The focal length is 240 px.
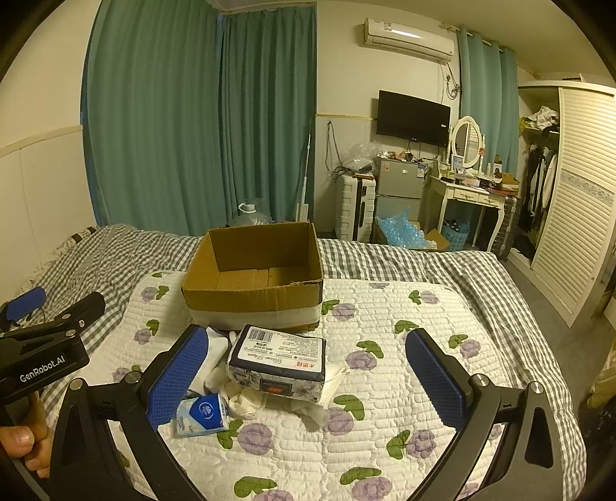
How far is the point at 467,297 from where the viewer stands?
1.554 ft

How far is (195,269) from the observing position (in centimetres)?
38.0

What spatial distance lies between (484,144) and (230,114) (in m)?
2.55

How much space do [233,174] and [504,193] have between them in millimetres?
2649

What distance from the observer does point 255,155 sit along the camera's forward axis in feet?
7.00

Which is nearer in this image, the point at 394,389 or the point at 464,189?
the point at 394,389

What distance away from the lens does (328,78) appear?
5.574ft

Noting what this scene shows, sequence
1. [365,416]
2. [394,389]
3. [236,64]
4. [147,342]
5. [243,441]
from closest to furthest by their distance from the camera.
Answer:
[243,441] → [365,416] → [394,389] → [147,342] → [236,64]

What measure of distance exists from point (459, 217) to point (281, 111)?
2.05 meters

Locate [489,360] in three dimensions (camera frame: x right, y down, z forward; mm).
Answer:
(329, 184, 304)

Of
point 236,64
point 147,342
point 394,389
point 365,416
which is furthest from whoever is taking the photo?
point 236,64

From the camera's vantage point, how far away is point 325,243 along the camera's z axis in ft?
2.08

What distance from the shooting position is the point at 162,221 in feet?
4.38

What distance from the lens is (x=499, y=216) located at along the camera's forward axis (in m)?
1.69

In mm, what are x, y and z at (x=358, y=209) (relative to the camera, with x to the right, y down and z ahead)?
(410, -395, 1853)

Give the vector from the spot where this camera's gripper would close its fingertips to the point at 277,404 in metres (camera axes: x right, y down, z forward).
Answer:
(-0.042, 0.162, 0.149)

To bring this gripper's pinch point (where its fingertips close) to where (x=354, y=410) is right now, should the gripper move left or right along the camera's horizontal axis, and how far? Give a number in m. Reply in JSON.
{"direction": "right", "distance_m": 0.063}

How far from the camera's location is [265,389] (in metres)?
0.25

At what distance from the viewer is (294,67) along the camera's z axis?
5.476 feet

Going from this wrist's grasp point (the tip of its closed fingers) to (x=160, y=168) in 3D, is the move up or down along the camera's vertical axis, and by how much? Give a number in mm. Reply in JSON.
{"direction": "up", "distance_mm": 613}

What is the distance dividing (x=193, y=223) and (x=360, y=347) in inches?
68.85

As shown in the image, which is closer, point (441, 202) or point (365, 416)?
point (365, 416)

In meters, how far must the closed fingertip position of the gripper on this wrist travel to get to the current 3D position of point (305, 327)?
0.27

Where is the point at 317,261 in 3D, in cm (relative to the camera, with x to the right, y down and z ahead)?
(1.7, 0.4, 39.3)

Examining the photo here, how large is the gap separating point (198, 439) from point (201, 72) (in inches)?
88.10

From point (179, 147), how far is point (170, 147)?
0.389ft

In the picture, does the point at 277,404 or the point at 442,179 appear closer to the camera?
the point at 277,404
